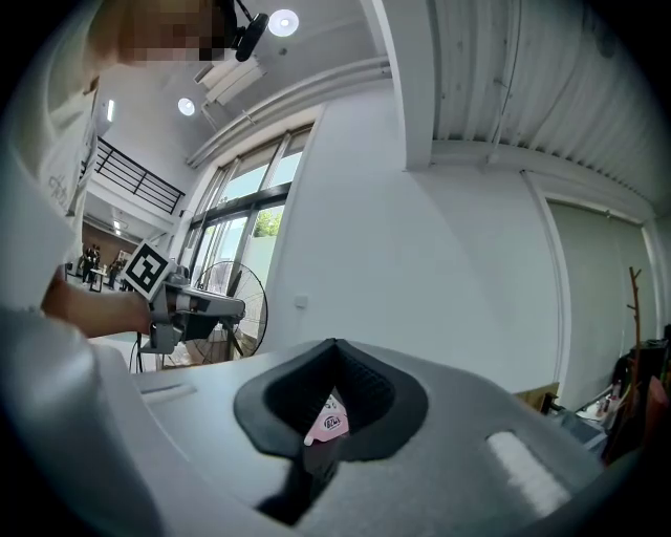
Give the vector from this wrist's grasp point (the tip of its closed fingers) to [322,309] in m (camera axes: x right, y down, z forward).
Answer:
(-0.084, 0.259, 0.959)

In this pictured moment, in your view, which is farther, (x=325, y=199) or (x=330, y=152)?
(x=330, y=152)

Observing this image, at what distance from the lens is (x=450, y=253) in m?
0.867

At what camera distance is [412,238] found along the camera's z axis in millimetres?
980

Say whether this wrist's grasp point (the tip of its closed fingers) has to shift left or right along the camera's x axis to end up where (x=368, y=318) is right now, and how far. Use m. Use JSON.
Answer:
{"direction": "right", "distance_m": 0.209}

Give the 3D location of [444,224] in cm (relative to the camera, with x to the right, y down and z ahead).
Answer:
(71.9, -26.2, 92.5)

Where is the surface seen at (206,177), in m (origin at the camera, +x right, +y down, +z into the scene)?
(-3.402, -2.275, 3.183)

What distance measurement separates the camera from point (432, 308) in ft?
2.704

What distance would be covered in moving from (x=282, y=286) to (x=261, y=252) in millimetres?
829

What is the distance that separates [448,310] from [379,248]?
0.580 m

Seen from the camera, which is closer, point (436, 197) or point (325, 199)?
point (436, 197)

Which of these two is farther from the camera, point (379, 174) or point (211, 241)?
point (211, 241)

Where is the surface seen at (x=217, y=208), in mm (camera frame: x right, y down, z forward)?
(-2213, -1054, 2496)

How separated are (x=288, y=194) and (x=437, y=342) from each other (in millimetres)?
1730

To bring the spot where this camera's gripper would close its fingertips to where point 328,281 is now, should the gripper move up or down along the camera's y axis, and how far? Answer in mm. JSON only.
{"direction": "down", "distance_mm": 67}

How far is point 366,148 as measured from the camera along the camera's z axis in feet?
4.454

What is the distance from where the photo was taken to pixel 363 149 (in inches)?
53.85

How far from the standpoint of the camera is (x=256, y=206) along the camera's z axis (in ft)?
6.917

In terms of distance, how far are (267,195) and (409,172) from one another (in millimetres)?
1769

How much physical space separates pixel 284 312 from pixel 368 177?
129.1cm

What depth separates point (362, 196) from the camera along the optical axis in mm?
1207

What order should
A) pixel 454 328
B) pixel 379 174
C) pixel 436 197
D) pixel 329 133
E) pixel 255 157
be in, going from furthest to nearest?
pixel 255 157 → pixel 329 133 → pixel 379 174 → pixel 436 197 → pixel 454 328

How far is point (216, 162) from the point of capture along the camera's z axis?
3.249 m

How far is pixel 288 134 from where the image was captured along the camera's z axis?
2.550m

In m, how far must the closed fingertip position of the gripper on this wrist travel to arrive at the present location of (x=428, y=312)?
0.929

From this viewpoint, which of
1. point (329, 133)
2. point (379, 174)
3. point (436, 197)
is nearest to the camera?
point (436, 197)

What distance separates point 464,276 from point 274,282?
1365 mm
